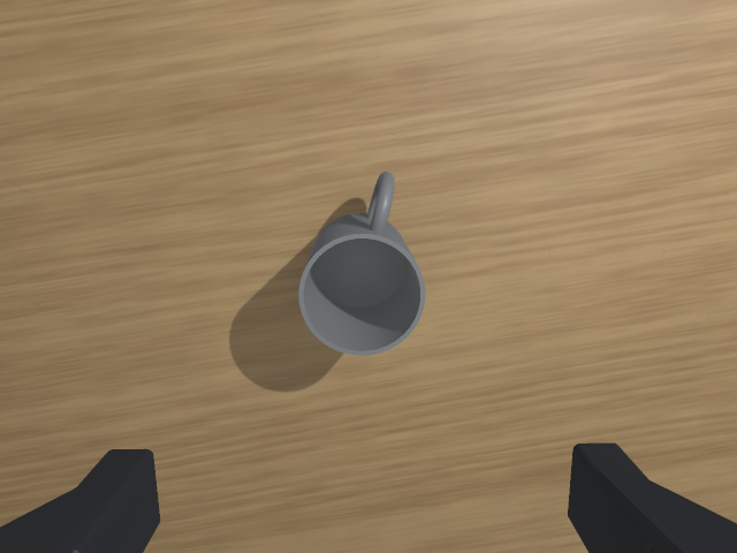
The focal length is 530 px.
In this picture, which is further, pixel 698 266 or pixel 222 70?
pixel 698 266

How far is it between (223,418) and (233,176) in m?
0.204

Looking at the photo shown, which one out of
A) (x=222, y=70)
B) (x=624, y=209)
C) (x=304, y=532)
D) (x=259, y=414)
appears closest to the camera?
(x=222, y=70)

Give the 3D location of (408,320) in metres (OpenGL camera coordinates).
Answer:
(0.026, -0.029, -0.347)

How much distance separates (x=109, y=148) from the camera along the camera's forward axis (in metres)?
0.398

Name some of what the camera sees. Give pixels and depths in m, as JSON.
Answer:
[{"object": "mug", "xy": [363, 281], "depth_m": 0.425}]

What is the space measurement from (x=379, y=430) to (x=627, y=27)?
0.371 m

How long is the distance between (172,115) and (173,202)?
2.51 inches

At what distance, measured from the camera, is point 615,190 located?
1.370 feet

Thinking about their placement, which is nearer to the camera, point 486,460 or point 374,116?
point 374,116

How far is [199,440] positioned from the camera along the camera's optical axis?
1.503ft

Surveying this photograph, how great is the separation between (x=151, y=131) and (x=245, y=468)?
0.290m

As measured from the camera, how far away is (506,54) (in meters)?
0.391

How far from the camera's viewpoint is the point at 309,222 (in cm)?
41.6

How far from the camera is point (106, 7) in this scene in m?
0.375

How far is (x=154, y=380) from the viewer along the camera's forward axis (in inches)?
17.46

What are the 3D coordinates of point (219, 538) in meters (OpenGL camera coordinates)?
(-0.135, -0.238, -0.482)

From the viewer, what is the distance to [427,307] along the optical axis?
17.15 inches
